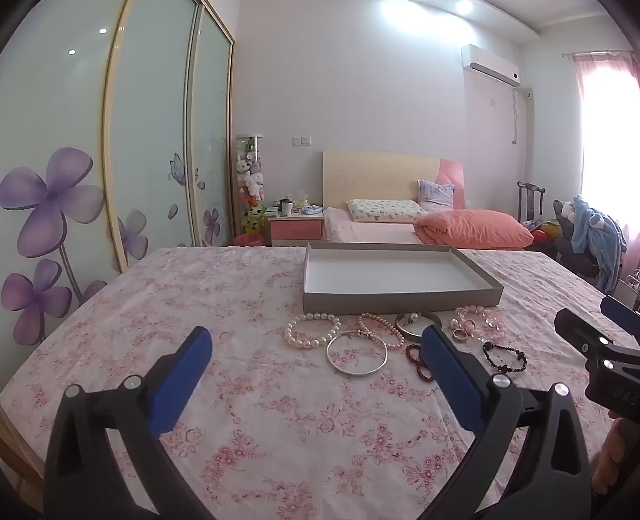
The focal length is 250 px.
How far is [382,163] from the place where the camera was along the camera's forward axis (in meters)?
2.214

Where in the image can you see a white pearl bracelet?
[312, 331]

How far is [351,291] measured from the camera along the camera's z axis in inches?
15.71

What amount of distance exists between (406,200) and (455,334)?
2.183 meters

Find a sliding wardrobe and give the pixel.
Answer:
[72, 175]

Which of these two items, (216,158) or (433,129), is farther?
(433,129)

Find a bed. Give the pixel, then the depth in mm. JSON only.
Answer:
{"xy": [400, 229], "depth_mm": 1816}

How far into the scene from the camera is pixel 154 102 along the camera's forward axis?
0.896 metres

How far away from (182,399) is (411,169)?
8.320ft

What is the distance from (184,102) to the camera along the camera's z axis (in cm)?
119.6

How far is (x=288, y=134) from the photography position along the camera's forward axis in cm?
213.7

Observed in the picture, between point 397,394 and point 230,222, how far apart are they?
92.76 inches

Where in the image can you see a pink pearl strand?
[379,327]

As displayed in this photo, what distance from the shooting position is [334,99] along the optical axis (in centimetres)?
202.8

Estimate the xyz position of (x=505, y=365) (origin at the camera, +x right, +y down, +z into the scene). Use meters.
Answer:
(0.217, 0.124, 0.216)

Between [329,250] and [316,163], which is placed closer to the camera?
[329,250]

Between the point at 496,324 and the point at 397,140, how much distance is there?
233.0cm

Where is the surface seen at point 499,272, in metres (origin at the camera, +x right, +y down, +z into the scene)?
(0.395, 0.029, 0.454)

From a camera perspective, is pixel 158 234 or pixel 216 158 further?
pixel 216 158

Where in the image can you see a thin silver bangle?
(356, 354)

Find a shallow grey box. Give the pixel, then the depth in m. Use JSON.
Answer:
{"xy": [400, 298], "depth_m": 0.329}

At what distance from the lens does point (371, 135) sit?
2173mm

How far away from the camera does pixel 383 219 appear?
193.6 centimetres
